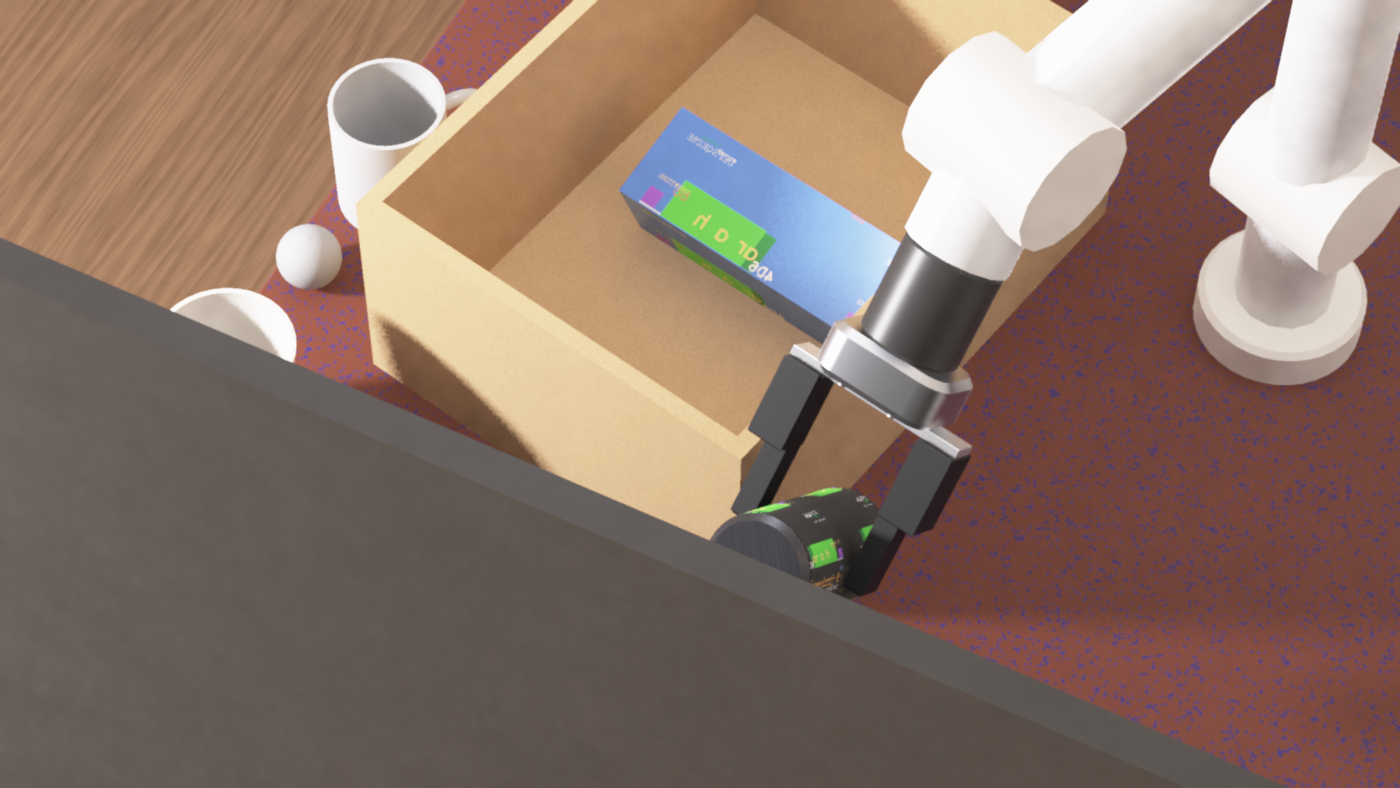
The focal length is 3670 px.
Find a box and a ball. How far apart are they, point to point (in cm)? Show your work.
Box: at (756, 226), depth ~ 236.1 cm
Ball: at (309, 256), depth ~ 238.8 cm
Difference in the image plane ~ 29.1 cm
Depth difference = 238.8 - 236.1 = 2.7 cm
Straight-line distance = sqrt(difference in the image plane**2 + depth difference**2) = sqrt(29.1**2 + 2.7**2) = 29.2 cm
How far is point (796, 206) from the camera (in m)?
2.360
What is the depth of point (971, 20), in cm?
239.3
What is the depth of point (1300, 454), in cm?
235.2
